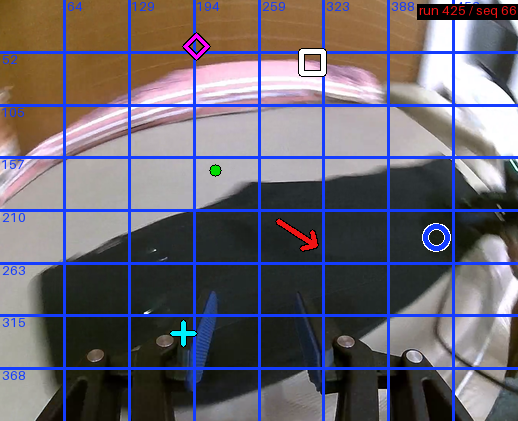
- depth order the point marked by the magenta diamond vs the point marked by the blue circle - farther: the point marked by the magenta diamond
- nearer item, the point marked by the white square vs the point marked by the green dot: the point marked by the green dot
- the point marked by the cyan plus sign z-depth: 76 mm
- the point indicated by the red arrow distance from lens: 266 mm
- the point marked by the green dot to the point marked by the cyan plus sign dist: 299 mm
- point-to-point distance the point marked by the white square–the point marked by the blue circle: 550 mm
